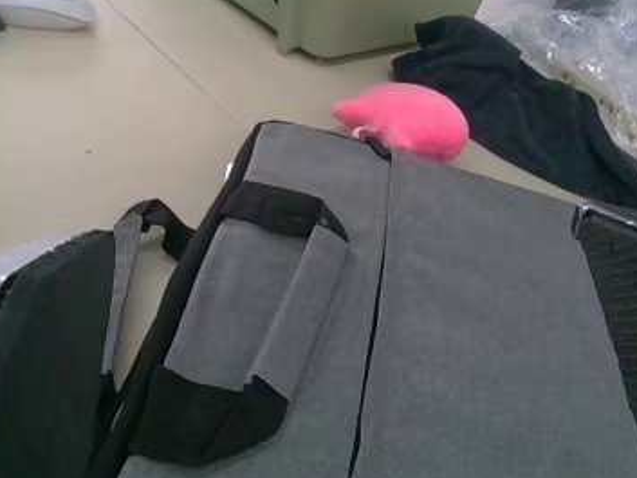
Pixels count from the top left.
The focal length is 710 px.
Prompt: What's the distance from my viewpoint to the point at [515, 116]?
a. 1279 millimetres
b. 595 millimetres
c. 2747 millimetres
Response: b

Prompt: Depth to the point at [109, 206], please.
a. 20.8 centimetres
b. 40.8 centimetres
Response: b

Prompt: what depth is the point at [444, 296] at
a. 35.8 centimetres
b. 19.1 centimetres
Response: a

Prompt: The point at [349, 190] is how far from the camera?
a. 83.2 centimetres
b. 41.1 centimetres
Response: b

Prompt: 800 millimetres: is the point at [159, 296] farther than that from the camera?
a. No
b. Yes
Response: a

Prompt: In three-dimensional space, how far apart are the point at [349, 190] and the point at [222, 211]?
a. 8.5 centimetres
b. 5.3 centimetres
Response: a

